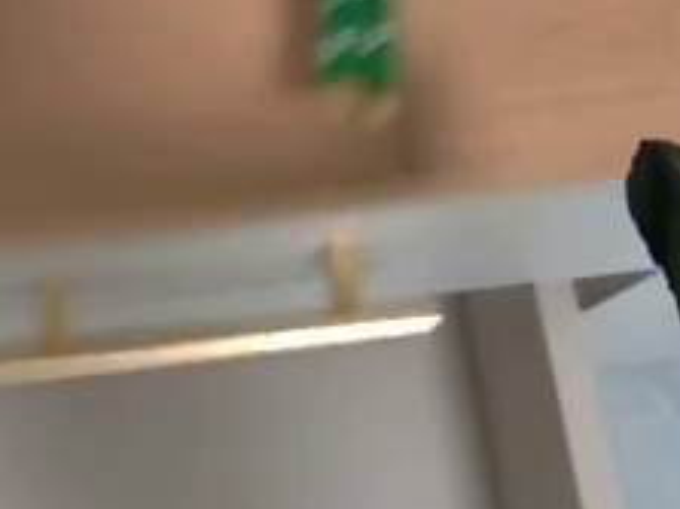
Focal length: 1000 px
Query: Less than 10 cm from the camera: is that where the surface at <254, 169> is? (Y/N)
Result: N
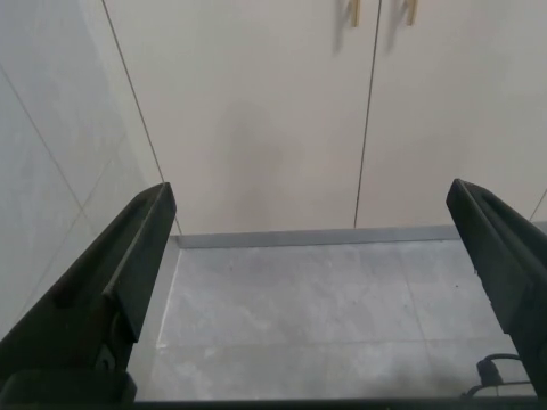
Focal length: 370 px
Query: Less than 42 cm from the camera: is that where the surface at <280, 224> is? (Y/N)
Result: N
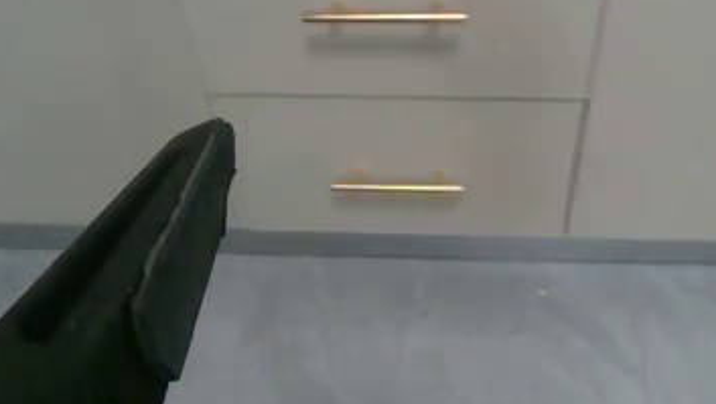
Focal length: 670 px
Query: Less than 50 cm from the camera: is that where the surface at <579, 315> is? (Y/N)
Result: N
